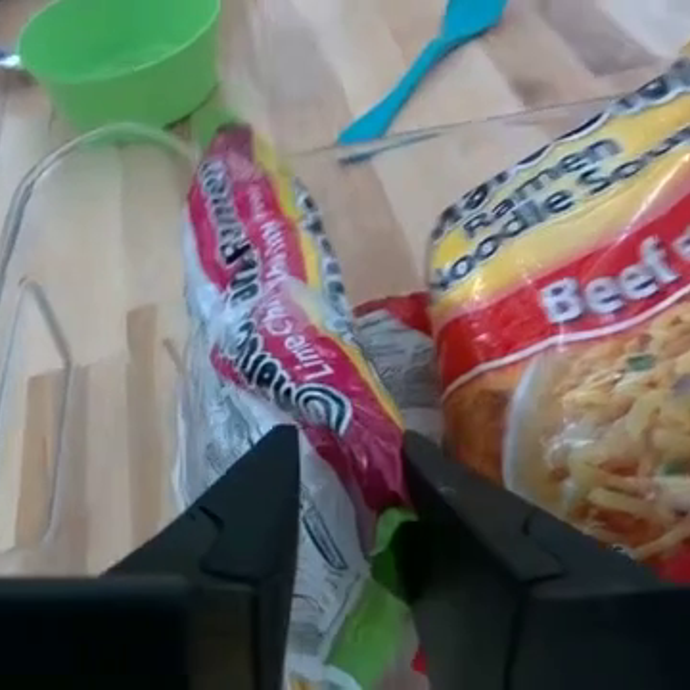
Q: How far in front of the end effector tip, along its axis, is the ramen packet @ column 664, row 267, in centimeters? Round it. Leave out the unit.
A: 2
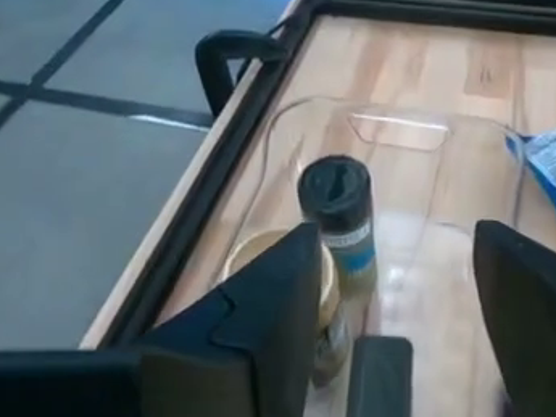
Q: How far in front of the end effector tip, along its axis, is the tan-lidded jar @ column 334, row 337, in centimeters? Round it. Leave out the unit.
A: 14
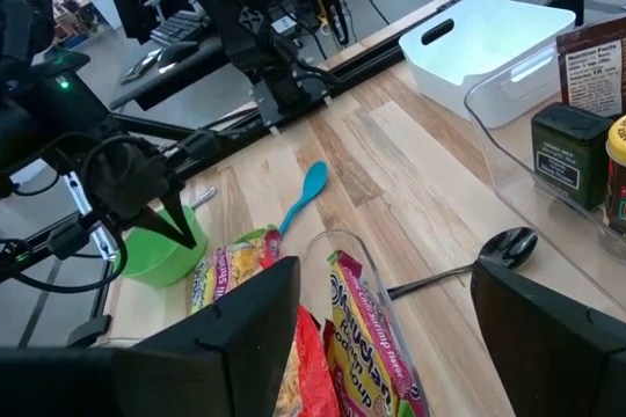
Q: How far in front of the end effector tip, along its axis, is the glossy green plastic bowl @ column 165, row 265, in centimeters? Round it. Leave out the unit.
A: 30
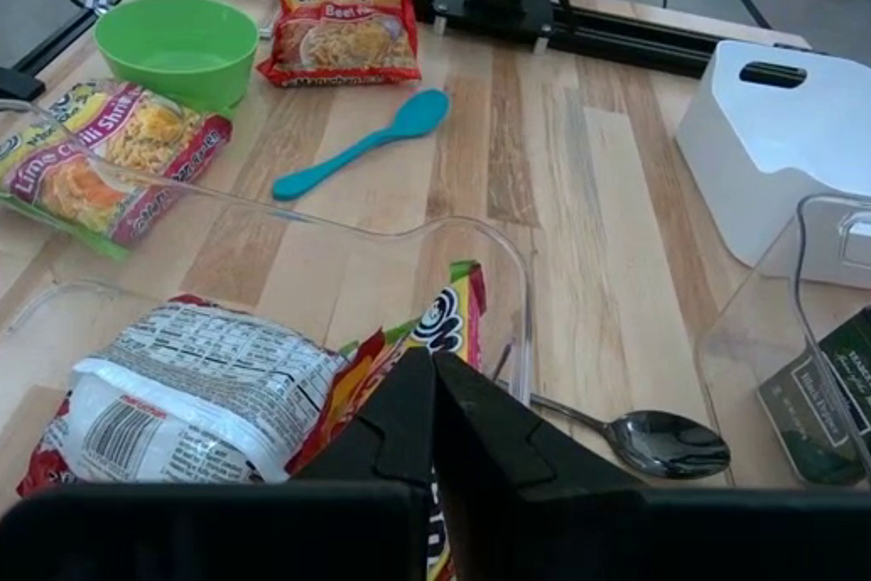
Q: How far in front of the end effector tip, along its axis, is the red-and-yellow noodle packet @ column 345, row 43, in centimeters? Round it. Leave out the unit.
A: 40
